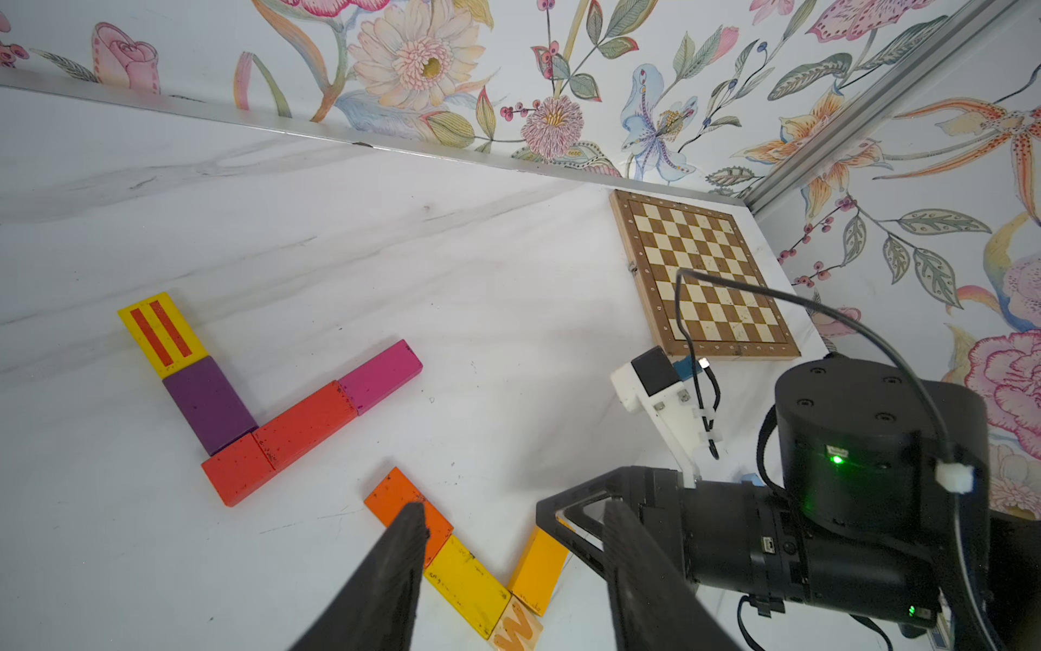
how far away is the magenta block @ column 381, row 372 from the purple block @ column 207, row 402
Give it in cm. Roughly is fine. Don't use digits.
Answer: Eleven centimetres.
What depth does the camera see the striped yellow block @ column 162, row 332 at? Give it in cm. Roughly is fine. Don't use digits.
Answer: Twenty-five centimetres.
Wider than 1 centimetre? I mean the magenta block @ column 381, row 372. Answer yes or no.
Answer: Yes.
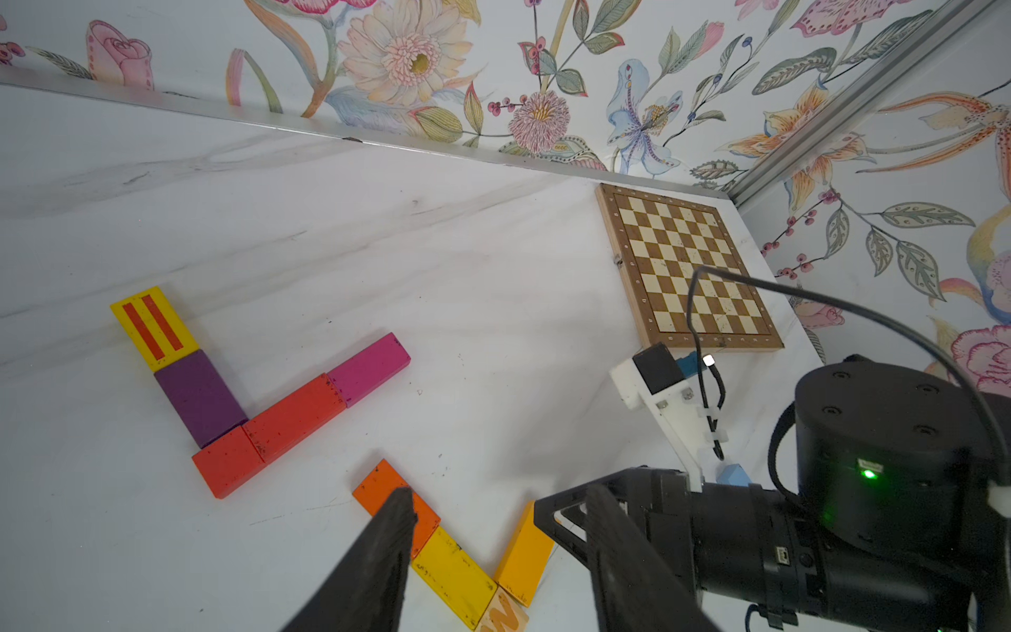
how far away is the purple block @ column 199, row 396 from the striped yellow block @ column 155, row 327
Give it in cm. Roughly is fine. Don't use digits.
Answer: Six centimetres.
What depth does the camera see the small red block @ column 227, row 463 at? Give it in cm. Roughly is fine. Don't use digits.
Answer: Twenty-three centimetres.
